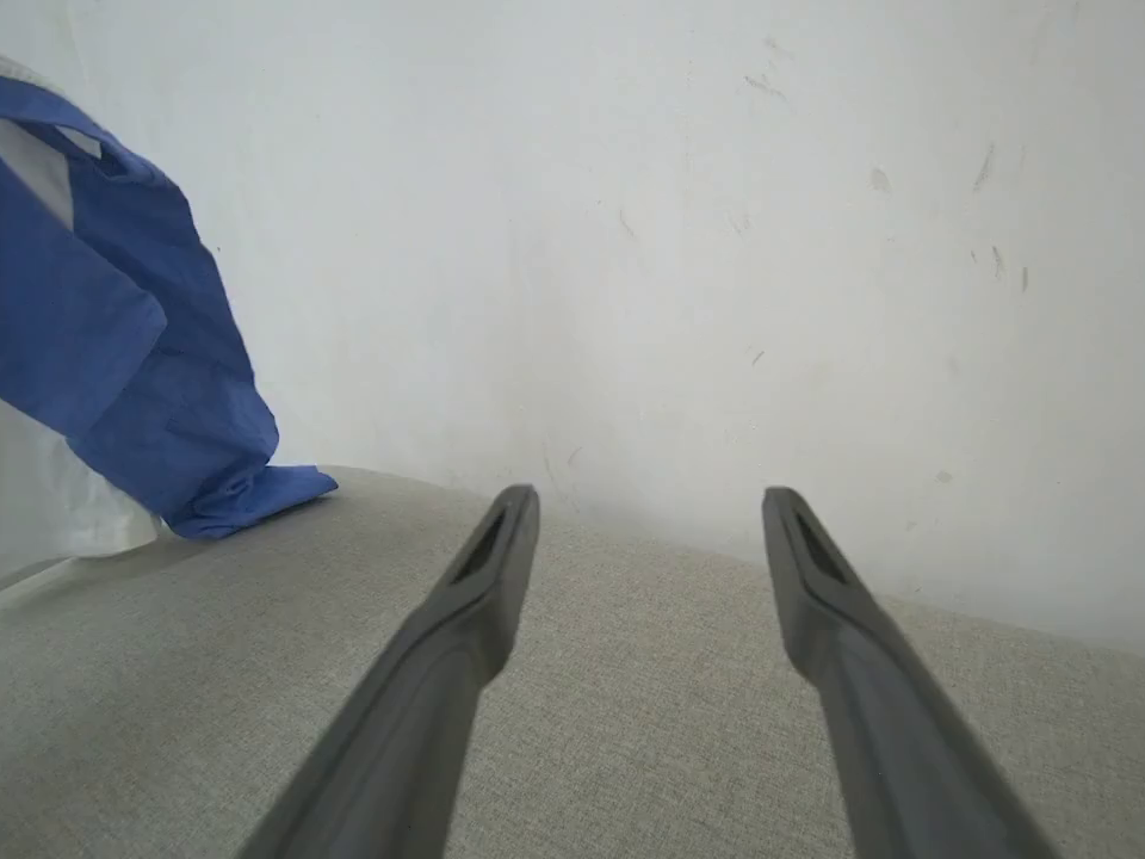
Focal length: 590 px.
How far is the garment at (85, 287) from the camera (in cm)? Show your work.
Real span ≈ 15.9 cm
Edge pixels: (1, 398), (167, 179)
Apparent span = √((167 − 1)² + (398 − 179)²) = 275 px
Depth = focal length × real span / apparent span = 590 × 15.9 / 275 = 34.1 cm
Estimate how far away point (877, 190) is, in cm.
39.2
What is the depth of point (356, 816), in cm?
5.6
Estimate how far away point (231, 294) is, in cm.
81.8
